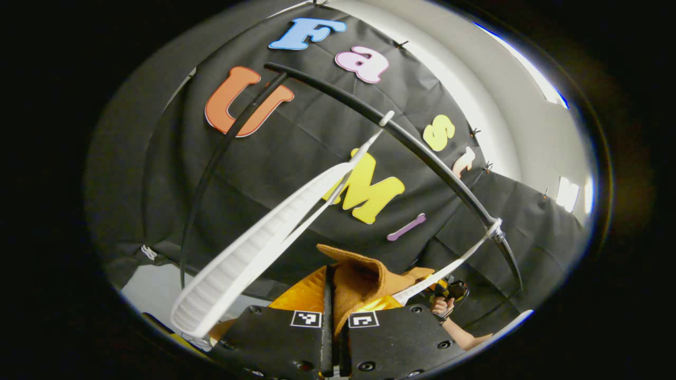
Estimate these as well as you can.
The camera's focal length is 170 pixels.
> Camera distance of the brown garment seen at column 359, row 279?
I'd estimate 4.0 in.
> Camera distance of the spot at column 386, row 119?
I'd estimate 6.2 in.
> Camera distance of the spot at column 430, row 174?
I'd estimate 31.0 in.
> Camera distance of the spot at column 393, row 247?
I'd estimate 36.0 in.
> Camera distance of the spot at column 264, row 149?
I'd estimate 21.1 in.
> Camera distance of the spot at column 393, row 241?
I'd estimate 35.3 in.
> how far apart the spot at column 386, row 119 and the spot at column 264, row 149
Straight line: 19.5 in.
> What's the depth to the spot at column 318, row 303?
Maybe 3.0 in.
